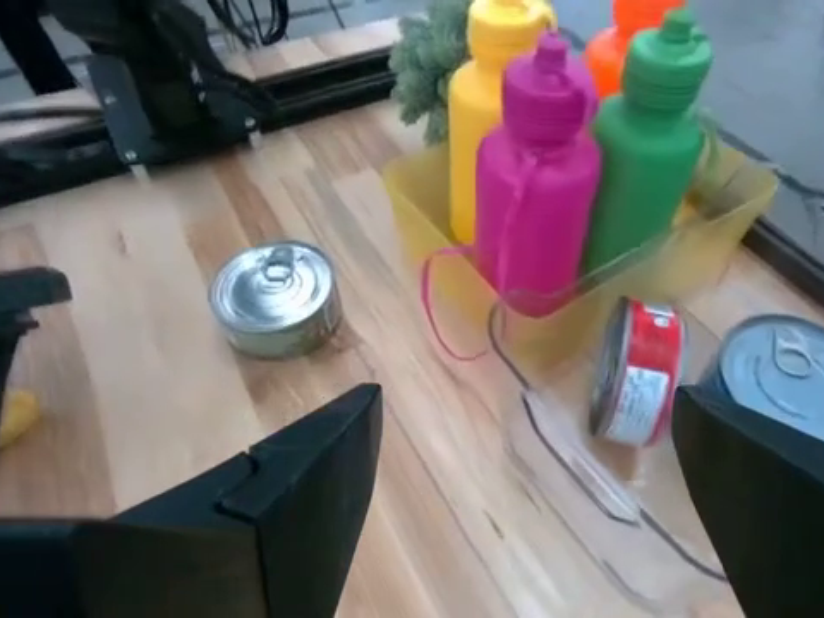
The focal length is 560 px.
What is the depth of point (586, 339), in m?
0.380
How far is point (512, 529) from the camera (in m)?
0.317
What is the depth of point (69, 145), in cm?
51.0
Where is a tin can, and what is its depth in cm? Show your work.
Pixel: (275, 302)
Edge pixels: (216, 315), (335, 287)
Size in the image = sqrt((335 - 216)^2 + (315 - 287)^2) = 122 px
Physical size: about 7.9 cm
Depth = focal length * physical size / size in the image = 560 * 7.9 / 122 = 36.3 cm
